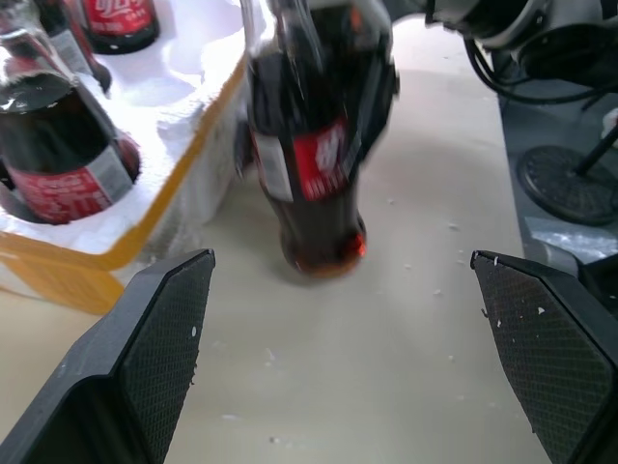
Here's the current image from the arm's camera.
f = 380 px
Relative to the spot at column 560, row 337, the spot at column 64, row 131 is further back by 8.6 cm.
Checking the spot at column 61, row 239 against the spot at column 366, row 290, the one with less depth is the spot at column 61, row 239.
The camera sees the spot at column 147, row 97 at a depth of 26.7 cm.
